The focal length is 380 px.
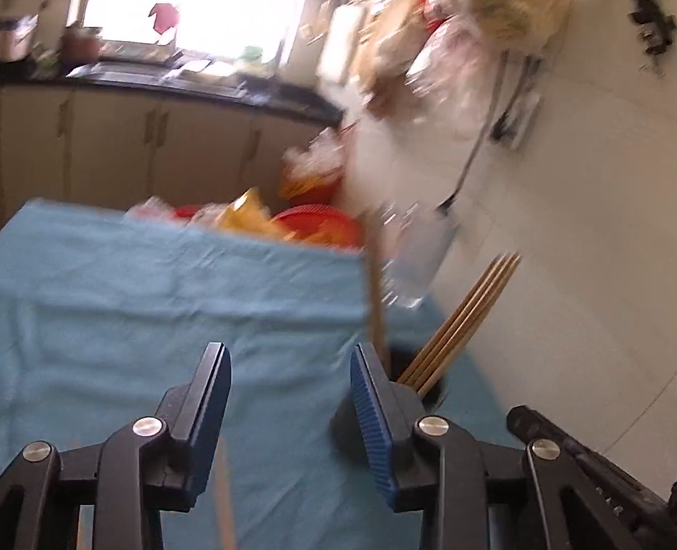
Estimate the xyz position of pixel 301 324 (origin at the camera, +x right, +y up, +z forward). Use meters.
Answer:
(-0.047, -0.063, 0.484)

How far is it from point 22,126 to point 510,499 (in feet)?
5.649

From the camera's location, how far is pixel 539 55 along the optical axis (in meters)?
0.528

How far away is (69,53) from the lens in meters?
1.196

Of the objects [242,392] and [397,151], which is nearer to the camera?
[242,392]

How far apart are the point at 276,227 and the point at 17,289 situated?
697 mm

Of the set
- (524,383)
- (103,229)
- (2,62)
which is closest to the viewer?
(103,229)

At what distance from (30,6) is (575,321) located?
241.4cm

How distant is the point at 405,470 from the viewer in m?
0.075

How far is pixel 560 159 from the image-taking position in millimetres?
541

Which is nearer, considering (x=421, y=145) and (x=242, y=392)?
(x=242, y=392)

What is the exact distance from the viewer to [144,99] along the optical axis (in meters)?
1.183

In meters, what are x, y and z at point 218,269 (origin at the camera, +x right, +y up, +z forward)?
(-0.168, 0.007, 0.519)

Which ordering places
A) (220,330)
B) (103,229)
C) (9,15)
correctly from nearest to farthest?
(220,330) → (103,229) → (9,15)

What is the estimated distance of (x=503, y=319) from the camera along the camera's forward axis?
643 mm

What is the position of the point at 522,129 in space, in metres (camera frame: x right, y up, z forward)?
(0.343, 0.255, 0.606)

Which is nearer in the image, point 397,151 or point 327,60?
point 397,151

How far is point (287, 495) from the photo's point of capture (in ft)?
0.947

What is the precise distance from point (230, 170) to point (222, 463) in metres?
1.330

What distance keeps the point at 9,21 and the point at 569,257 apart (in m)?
1.846

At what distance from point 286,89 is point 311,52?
23.2cm

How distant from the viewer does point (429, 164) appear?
2.933 feet

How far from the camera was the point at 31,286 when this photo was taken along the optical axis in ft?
1.141
